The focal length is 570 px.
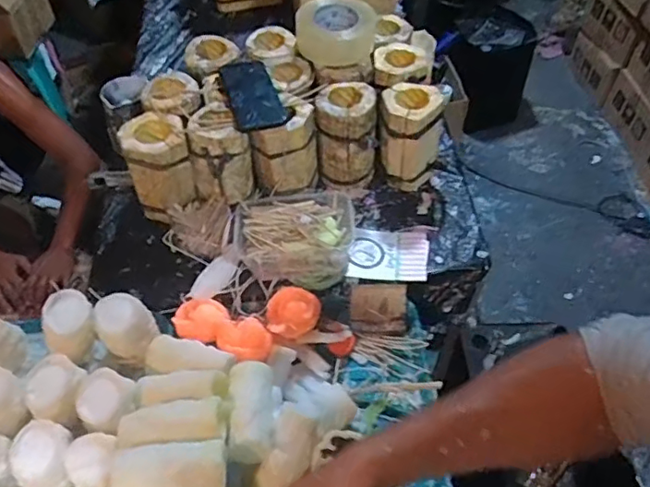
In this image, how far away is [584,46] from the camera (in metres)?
2.277

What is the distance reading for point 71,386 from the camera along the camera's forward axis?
0.689 metres

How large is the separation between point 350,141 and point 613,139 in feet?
5.269

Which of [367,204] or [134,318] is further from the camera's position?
[367,204]

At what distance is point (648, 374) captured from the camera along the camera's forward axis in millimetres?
368

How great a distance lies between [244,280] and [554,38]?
213.4cm

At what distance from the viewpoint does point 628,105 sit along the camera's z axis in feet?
6.740

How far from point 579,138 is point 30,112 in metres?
1.797

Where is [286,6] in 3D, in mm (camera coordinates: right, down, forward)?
(-86, -534, 1283)

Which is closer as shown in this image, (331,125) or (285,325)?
(285,325)

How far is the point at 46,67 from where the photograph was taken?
6.027 feet

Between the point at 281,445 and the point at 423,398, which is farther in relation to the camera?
the point at 423,398

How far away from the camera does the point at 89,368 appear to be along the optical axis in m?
0.756

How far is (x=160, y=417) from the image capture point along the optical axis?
628mm

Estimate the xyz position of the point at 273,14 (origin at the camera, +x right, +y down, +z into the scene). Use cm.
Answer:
(-11.6, -52.0, 129.0)

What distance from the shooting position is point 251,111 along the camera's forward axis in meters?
0.819

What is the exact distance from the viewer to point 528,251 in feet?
5.784

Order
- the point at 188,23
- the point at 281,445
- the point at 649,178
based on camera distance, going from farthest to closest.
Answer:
1. the point at 649,178
2. the point at 188,23
3. the point at 281,445

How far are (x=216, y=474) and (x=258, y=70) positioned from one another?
1.890 ft

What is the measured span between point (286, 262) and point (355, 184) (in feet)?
0.735

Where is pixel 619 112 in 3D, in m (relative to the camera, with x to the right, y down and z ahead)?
(1.089, -0.484, 2.107)

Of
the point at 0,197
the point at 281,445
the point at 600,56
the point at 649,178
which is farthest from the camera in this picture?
the point at 600,56

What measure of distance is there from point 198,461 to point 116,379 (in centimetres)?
16.3
